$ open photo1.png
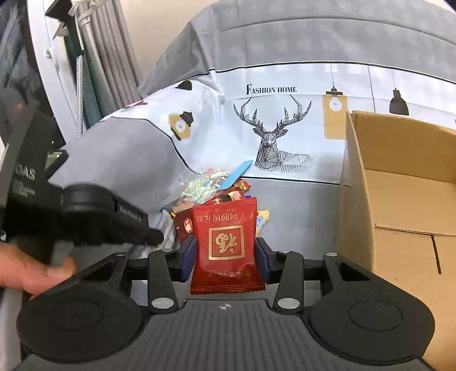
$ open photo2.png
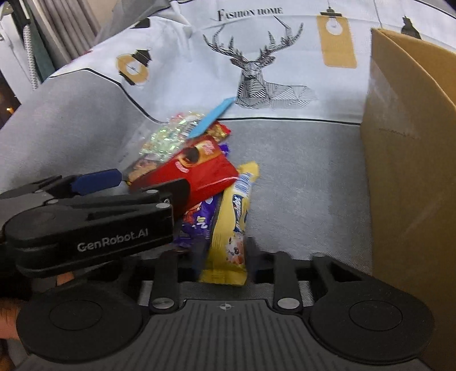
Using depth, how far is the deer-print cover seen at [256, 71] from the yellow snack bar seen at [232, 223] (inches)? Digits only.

11.2

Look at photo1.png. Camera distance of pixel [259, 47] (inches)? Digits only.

17.7

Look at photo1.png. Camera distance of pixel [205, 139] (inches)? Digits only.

18.9

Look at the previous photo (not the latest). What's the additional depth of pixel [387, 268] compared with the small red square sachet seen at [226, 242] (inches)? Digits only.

1.6

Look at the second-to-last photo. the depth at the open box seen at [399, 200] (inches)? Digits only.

9.7

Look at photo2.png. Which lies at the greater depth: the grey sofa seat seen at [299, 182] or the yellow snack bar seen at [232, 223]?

grey sofa seat

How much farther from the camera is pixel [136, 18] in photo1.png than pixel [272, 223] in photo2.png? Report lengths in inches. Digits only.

18.2

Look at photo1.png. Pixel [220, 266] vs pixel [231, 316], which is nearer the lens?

pixel [231, 316]

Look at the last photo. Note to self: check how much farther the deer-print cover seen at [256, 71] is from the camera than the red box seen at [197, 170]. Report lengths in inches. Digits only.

4.6

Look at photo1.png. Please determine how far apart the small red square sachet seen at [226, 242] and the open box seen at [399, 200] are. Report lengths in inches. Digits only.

11.3

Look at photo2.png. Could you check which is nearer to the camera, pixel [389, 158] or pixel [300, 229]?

pixel [389, 158]

